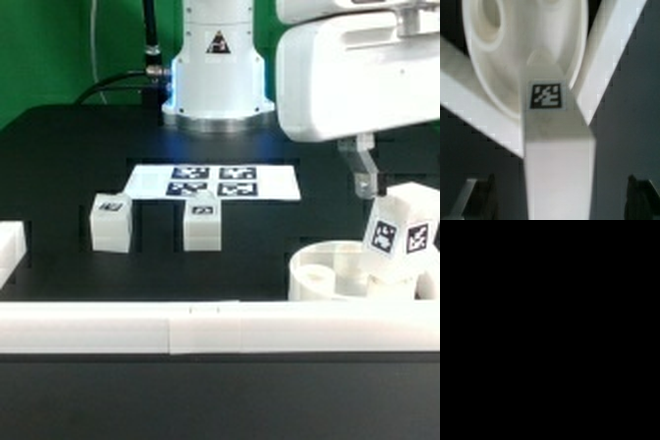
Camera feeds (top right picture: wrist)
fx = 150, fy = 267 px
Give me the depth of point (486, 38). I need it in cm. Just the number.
14.1
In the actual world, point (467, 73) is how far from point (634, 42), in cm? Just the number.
17.6
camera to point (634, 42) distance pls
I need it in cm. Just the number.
16.7
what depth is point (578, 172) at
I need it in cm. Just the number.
8.4
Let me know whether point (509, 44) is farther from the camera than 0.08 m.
Yes
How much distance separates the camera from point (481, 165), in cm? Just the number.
21.3
